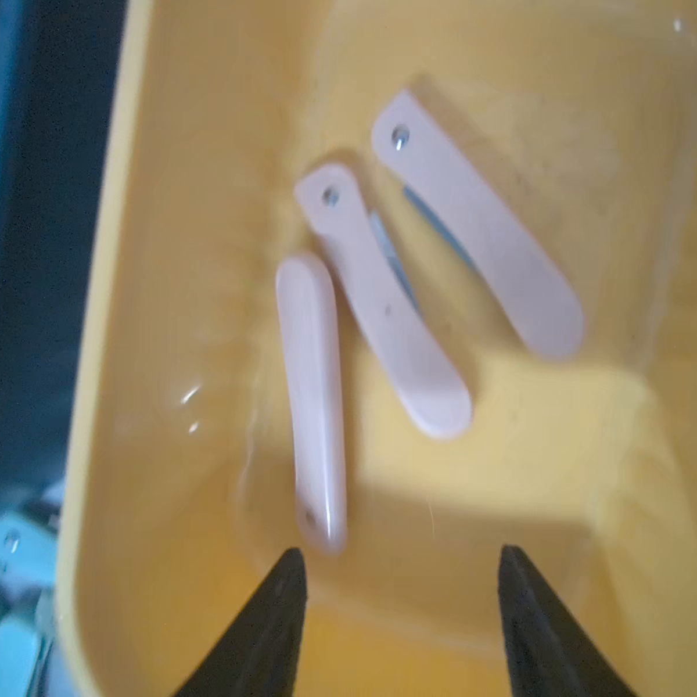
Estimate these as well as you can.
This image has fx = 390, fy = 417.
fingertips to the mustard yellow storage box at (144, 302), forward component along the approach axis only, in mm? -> 28 millimetres
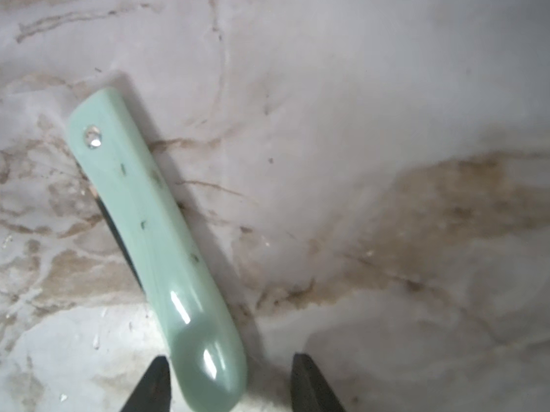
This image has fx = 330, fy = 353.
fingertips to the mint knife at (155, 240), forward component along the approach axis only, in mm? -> 17 millimetres
